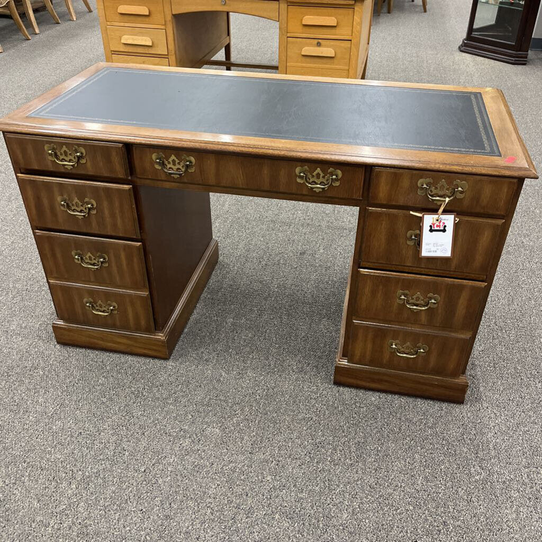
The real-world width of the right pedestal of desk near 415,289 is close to 0.37 m.
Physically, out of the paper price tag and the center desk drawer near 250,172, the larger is the center desk drawer.
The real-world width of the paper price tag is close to 0.08 m.
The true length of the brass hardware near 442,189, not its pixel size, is 0.12 m.
